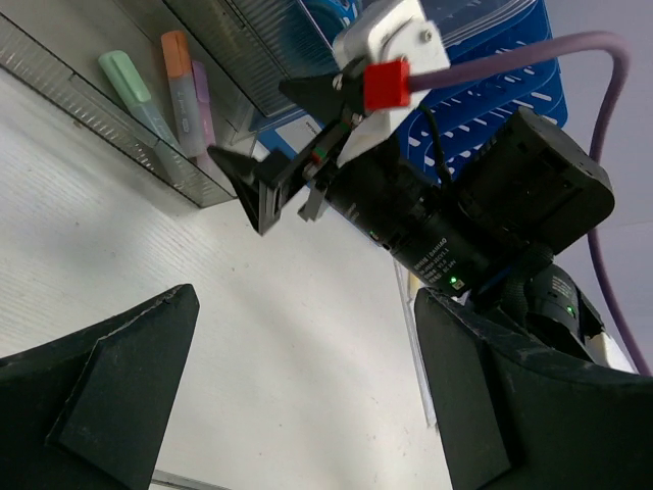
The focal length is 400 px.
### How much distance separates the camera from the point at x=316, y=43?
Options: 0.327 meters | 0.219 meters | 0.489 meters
0.327 meters

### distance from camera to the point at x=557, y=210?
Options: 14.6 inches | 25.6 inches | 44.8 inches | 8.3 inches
8.3 inches

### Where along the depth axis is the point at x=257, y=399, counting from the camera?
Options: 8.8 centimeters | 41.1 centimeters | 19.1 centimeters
41.1 centimeters

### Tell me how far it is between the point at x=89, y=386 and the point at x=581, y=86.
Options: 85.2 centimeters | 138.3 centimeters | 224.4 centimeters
85.2 centimeters

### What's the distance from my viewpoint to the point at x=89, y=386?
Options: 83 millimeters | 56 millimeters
83 millimeters

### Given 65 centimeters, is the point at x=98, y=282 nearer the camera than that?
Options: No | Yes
Yes

